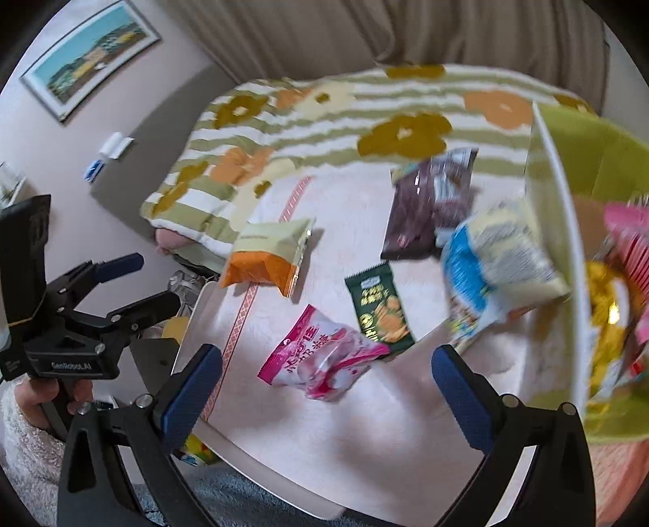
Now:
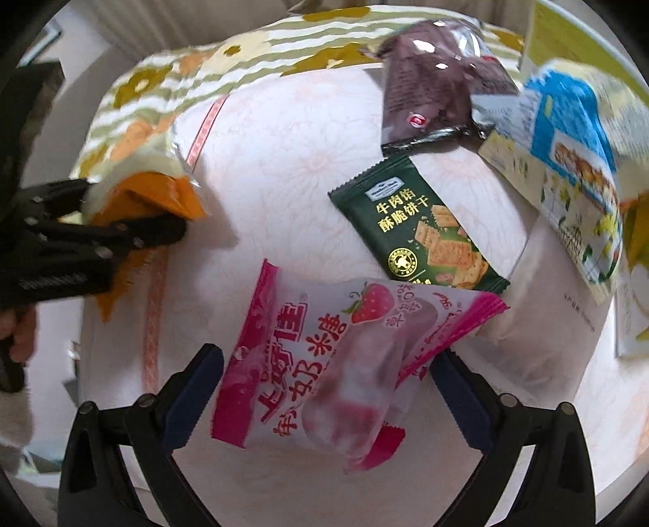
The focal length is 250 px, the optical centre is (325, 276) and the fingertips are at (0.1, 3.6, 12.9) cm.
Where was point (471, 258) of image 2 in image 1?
[398, 327]
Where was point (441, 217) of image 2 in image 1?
[391, 303]
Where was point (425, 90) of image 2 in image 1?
[409, 222]
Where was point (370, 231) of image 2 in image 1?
[357, 302]
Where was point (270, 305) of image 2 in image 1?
[305, 324]
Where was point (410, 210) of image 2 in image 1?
[378, 296]
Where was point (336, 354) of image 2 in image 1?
[319, 349]
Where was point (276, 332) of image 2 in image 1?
[303, 336]
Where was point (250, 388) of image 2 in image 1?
[285, 358]
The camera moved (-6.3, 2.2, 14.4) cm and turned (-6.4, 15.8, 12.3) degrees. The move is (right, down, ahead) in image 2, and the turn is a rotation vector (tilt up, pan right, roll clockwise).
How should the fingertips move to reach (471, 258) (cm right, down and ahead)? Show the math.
In image 1: (398, 327)
Lens distortion: too large to triangulate
Depth by eye ≈ 11.4 cm
Right of the camera ≈ 7.6 cm
Down from the camera ≈ -0.9 cm
From the fingertips = (right, down, depth) - fingertips = (7.6, -0.9, 11.4) - (0.1, 3.6, 12.9) = (7.5, -4.5, -1.5) cm
Would closing now pinch that exact spot? no
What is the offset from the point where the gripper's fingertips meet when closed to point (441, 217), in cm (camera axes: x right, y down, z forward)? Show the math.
In image 1: (391, 303)
Lens distortion: significant, but it mostly cancels in the depth
Corrected for the turn = (391, 303) rotated by (6.4, -15.8, -12.3) degrees = (322, 268)
Shift in x = 322 - 441 = -119 px
Pixels from centre = 322 - 325 = -3 px
Depth = (focal length × move right - pixels from centre × move ahead) / shift = (250 × (-6.3) - (-3) × 14.4) / (-119) = (-1575 - (-43.2)) / (-119) = -1531.8 / (-119) = 12.9 cm
Right of the camera ≈ 6.6 cm
Down from the camera ≈ -3.4 cm
From the fingertips = (right, down, depth) - fingertips = (6.6, -3.4, 12.9) - (0.1, 3.6, 12.9) = (6.5, -7.0, 0.0) cm
Would closing now pinch that exact spot? no
